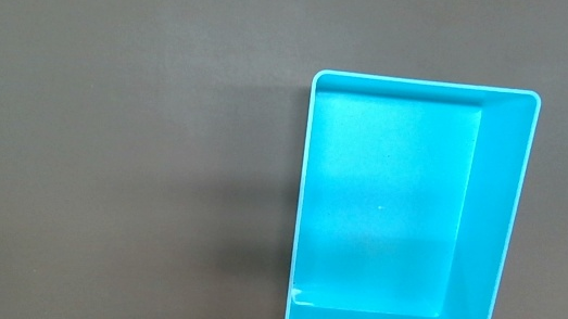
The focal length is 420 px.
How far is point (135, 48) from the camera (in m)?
0.53
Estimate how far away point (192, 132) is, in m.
0.55
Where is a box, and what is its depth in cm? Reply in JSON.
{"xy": [402, 206], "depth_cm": 56.2}
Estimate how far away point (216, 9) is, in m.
0.52
